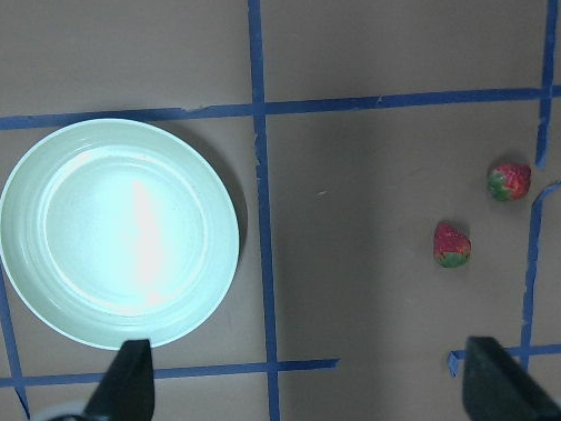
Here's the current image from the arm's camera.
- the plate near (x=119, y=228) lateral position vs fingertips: Left by 14.7 cm
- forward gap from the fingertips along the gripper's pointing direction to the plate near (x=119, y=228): 28.3 cm
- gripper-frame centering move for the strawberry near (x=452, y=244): Right by 13.5 cm / down by 3.5 cm
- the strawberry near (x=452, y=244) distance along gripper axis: 27.9 cm
